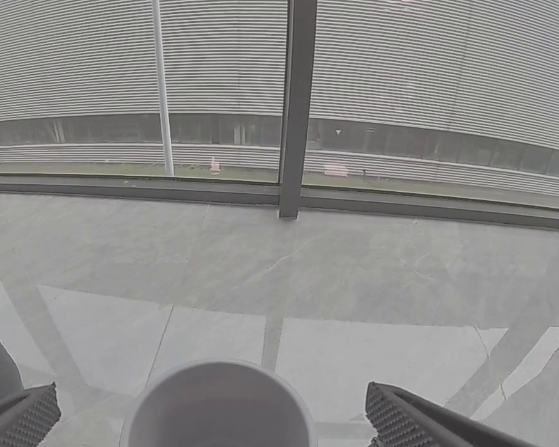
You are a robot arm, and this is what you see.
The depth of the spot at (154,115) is 1.139 metres.
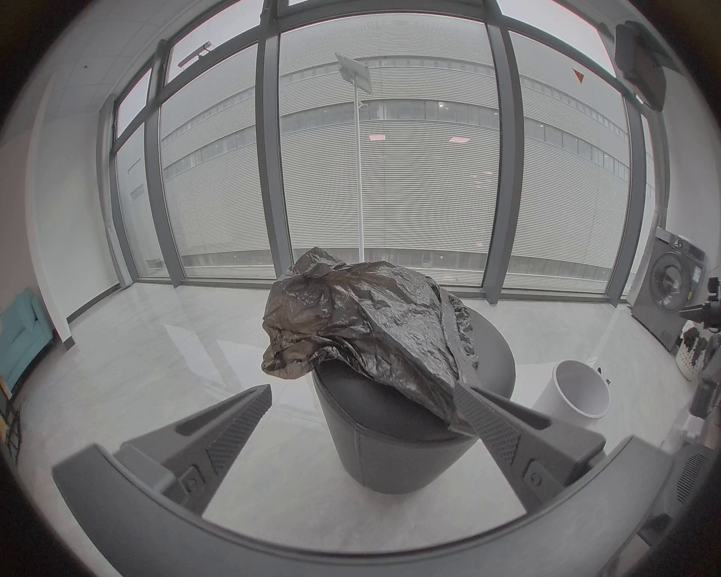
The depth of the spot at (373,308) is 0.252 metres.
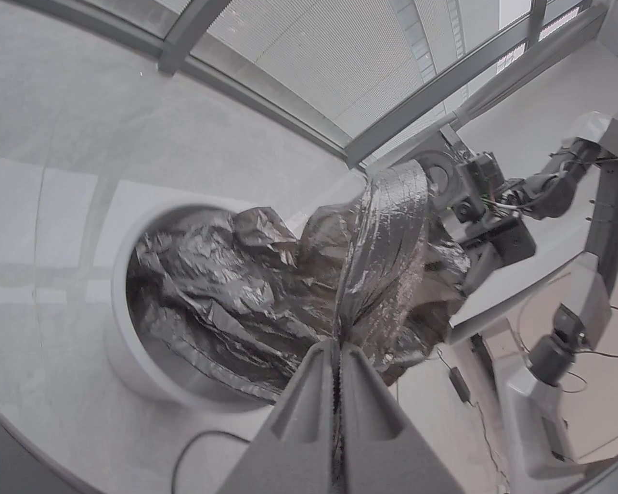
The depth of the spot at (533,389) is 0.287 metres.
